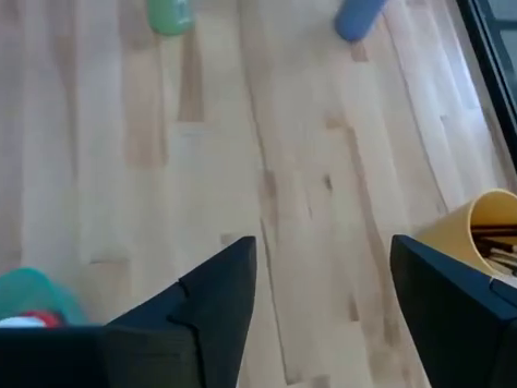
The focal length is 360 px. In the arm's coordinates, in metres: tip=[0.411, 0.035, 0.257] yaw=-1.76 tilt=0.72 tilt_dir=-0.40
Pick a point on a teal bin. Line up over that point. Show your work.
Teal bin: at (22, 292)
Going straight down, the gripper lands at: (259, 297)
Offset right in the picture ≈ -0.198 m
Offset up in the picture ≈ -0.002 m
Picture right, in the arm's axes = (cos(yaw), sin(yaw)) = (cos(-1.76), sin(-1.76)) = (-0.188, -0.982)
Picture up, in the arm's axes = (-sin(yaw), cos(yaw)) = (0.982, -0.188)
Move = offset right · picture right + offset up · picture up = -0.198 · (-0.188, -0.982) + (-0.002) · (0.982, -0.188) = (0.035, 0.195) m
New position = tip + move = (0.411, 0.035) + (0.035, 0.195) = (0.446, 0.230) m
Distance to move = √(0.035² + 0.195²) = 0.198 m
Lined up to begin with (within 0.02 m)? 0.198 ≥ 0.02, so no
